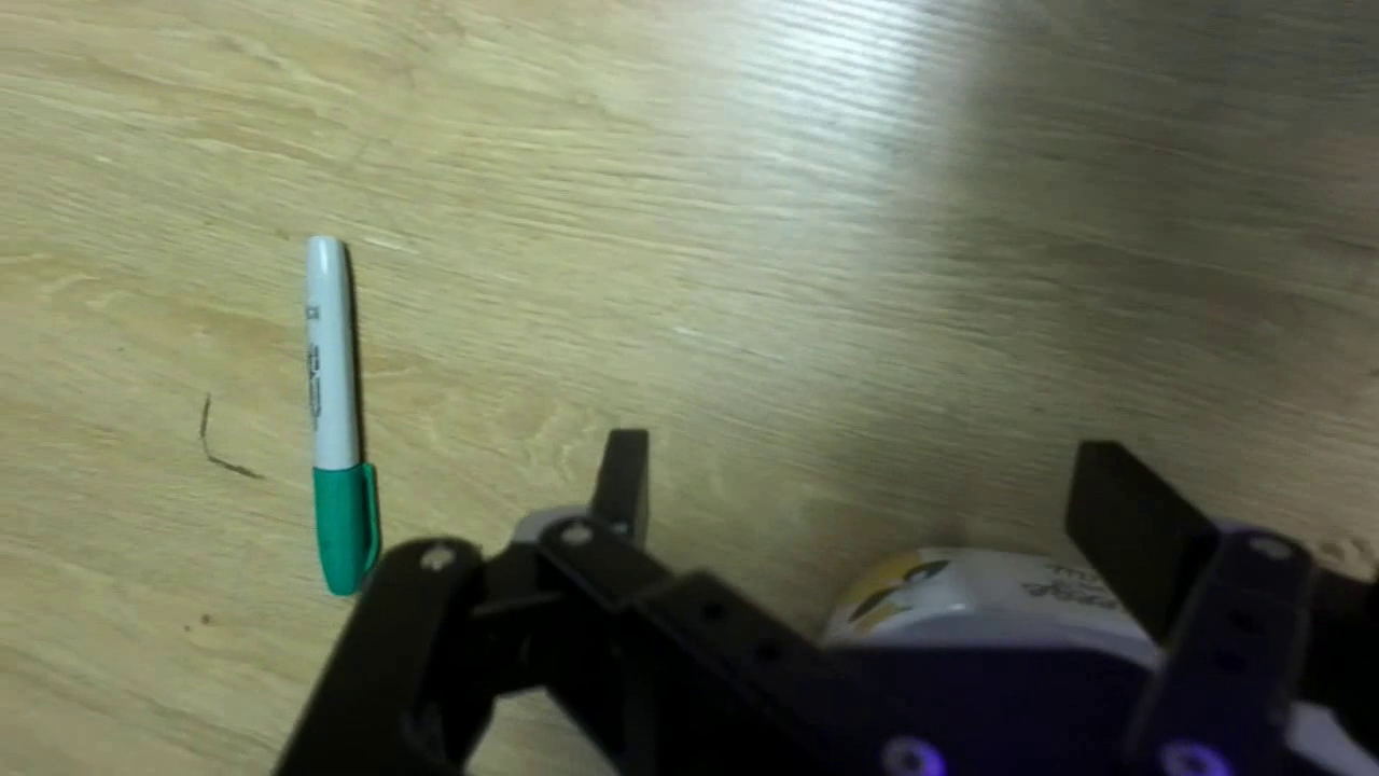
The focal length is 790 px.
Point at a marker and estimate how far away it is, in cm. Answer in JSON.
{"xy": [342, 475], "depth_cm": 30.4}
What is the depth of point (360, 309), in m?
0.304
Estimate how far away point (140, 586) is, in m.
0.334
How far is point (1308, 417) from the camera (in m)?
0.267
